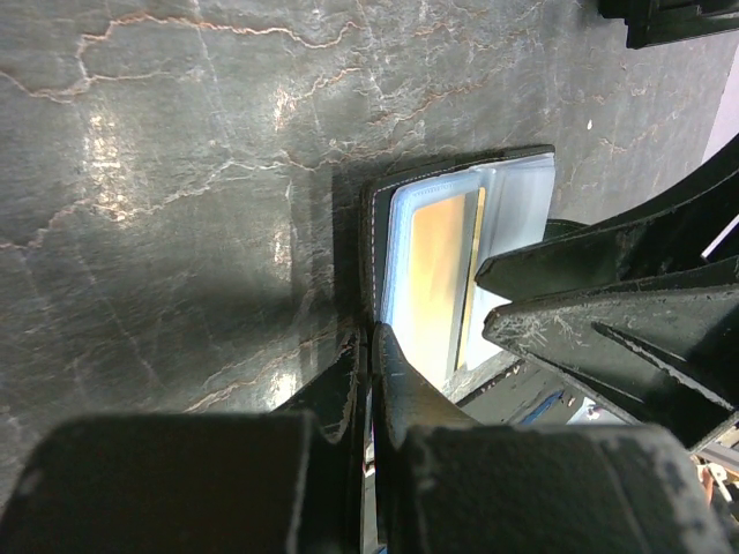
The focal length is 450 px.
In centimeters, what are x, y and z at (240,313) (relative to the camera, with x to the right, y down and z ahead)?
(-3.8, 1.0, 12.5)

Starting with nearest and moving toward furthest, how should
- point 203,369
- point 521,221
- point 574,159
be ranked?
point 203,369 → point 521,221 → point 574,159

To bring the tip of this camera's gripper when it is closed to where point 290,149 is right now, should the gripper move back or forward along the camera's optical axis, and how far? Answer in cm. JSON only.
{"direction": "back", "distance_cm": 2.7}

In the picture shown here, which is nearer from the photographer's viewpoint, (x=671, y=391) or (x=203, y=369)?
(x=203, y=369)

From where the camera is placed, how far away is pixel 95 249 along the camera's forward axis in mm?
94

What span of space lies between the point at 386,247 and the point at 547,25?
0.465ft

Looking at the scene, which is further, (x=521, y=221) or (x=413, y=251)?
(x=521, y=221)

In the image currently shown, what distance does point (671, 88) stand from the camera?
0.391 m

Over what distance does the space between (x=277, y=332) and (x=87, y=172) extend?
67 millimetres

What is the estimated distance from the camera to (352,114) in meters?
0.135

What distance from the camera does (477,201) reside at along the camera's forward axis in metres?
0.180

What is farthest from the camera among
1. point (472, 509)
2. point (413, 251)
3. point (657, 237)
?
point (657, 237)

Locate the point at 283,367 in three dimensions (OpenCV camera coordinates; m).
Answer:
(-0.029, 0.028, 0.143)

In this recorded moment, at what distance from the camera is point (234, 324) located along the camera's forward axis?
0.411 ft

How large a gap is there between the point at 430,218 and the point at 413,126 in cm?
3.2

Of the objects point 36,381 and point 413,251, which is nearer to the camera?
point 36,381

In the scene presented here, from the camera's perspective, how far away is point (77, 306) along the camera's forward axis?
0.094 metres

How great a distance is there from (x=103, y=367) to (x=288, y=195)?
0.204ft

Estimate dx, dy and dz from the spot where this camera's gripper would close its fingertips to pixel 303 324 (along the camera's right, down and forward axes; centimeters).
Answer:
(-2.1, -0.5, -0.4)

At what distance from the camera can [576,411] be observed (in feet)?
1.427

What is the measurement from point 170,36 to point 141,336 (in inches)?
2.63

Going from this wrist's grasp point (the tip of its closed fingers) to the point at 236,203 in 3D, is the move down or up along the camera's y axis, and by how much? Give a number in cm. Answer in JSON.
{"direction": "up", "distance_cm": 3.9}

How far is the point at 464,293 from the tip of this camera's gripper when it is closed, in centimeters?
6.2

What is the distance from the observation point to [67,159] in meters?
0.086

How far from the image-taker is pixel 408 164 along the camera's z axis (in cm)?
16.0

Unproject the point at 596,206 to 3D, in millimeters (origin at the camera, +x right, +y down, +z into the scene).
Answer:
(160, -53, 328)

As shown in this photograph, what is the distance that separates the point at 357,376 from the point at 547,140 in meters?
0.191
